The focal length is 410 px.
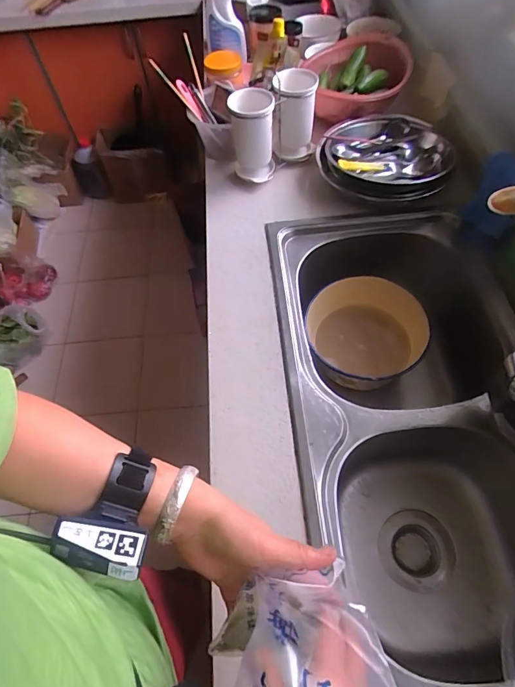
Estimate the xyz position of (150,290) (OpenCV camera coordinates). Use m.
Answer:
(-0.429, -0.213, 1.642)

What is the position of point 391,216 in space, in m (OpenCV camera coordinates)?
(0.254, -0.241, 0.776)

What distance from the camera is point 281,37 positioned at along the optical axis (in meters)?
0.934

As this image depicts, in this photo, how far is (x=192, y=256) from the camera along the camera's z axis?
4.995ft

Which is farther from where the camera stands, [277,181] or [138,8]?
[138,8]

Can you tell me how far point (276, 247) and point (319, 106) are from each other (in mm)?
334

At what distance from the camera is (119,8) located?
4.810ft

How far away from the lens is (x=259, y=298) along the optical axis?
0.706 metres

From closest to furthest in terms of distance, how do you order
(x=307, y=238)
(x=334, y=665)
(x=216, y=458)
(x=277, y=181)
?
(x=334, y=665)
(x=216, y=458)
(x=307, y=238)
(x=277, y=181)

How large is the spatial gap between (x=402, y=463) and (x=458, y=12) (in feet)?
3.462

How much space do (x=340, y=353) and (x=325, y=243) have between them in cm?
21.6

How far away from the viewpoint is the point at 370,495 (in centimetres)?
66.8

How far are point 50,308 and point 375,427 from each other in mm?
1499

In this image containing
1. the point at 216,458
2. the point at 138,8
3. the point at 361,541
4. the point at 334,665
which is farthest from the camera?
the point at 138,8

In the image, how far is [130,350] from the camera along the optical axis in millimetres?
1562

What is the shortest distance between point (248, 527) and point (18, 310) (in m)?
1.448

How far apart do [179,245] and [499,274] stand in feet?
3.888

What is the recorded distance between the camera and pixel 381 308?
0.793 meters

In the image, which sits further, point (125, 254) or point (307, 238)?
point (125, 254)

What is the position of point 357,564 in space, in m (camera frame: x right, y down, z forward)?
(0.155, 0.340, 0.629)

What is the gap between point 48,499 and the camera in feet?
1.069

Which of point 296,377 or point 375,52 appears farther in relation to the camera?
point 375,52

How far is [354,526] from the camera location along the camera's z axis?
65.7cm
